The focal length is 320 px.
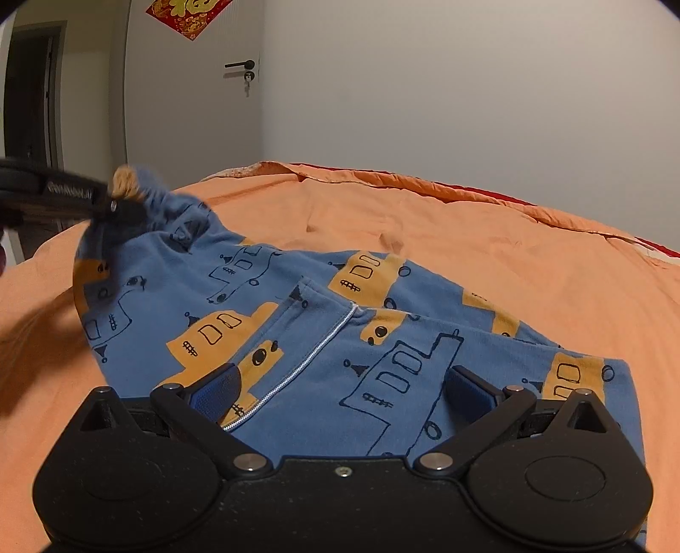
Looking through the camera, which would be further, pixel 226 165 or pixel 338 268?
pixel 226 165

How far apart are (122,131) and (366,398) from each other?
2.119 meters

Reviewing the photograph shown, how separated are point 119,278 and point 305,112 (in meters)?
1.531

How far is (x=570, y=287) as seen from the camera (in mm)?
261

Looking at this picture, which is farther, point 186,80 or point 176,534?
point 186,80

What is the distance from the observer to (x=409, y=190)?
524 mm

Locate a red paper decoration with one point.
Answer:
(186, 13)

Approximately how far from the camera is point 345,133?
4.656ft

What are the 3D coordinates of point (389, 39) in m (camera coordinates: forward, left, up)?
(1.110, -0.212, 1.174)

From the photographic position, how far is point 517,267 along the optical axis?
0.950 feet

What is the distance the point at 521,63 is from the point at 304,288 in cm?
148.4

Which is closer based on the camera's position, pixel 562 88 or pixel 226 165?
pixel 562 88

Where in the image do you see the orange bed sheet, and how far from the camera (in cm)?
[467,238], 34.2 cm

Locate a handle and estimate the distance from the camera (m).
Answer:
(245,64), 1.292 m

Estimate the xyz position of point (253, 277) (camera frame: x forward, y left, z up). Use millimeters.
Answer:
(239, 69, 13)

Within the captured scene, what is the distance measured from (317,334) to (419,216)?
0.900ft

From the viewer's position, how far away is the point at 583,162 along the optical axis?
1.039 meters

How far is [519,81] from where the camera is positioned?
3.271 feet

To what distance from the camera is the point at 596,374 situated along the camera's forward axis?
0.141 metres

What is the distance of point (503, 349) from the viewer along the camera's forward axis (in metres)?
0.171
